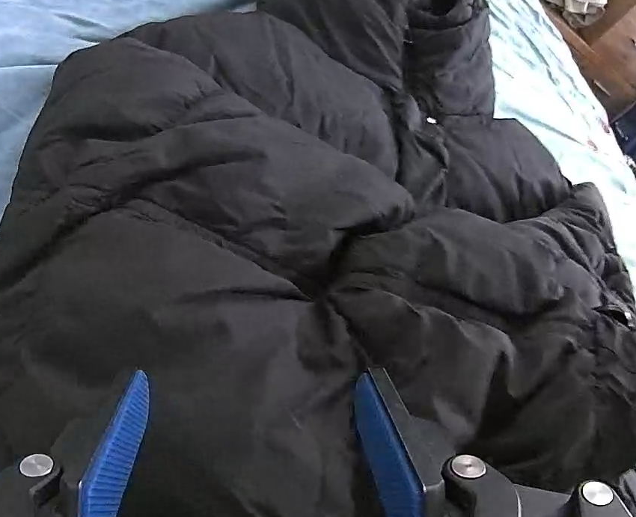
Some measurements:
<question>What's the as-the-crow-flies distance from the spot at pixel (444, 479) to the spot at pixel (206, 346) in inches? Round it. Answer in a sentence.</question>
<answer>distance from the spot at pixel (444, 479) to the spot at pixel (206, 346) is roughly 4 in</answer>
<question>I need to know which of the spot at pixel (206, 346) and the spot at pixel (444, 479) is farther from the camera. Answer in a sentence.</question>
<answer>Comparing the spot at pixel (206, 346) with the spot at pixel (444, 479), the object at greater depth is the spot at pixel (206, 346).</answer>
<question>Please report the distance between the lens and the spot at pixel (223, 372). [inches] Round it. Answer in a sentence.</question>
<answer>The range from the camera to the spot at pixel (223, 372) is 6 in.</answer>
<question>is the spot at pixel (259, 422) more distant from the lens than the spot at pixel (301, 322)</question>
<answer>No</answer>
